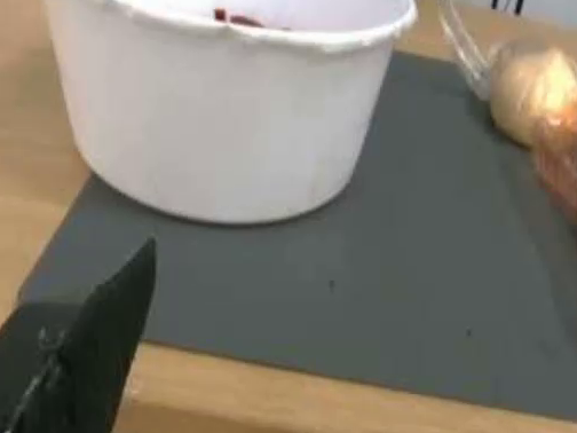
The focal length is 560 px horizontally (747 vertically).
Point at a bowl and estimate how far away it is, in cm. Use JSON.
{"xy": [216, 56], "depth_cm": 26.4}
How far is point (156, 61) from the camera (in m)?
0.27
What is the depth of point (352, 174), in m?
0.37
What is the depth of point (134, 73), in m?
0.28
